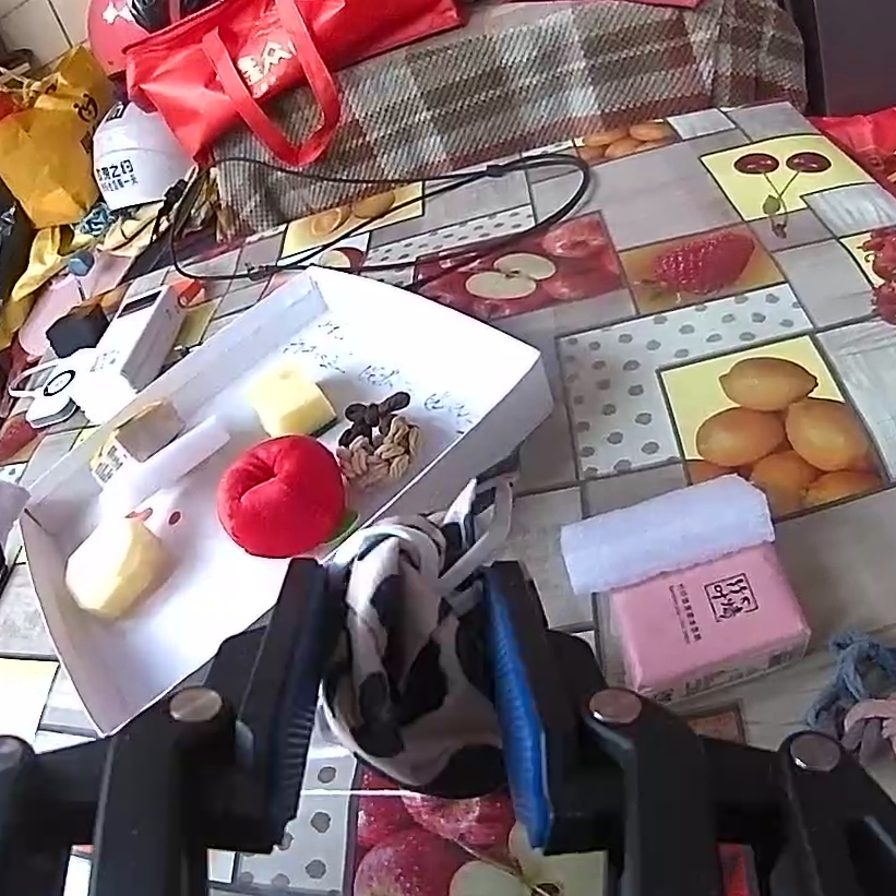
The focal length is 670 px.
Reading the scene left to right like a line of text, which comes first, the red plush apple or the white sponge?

The red plush apple

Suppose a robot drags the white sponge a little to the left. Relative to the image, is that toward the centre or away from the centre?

Toward the centre

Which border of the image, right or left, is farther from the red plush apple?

Right

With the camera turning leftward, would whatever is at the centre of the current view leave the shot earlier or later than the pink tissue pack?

Later

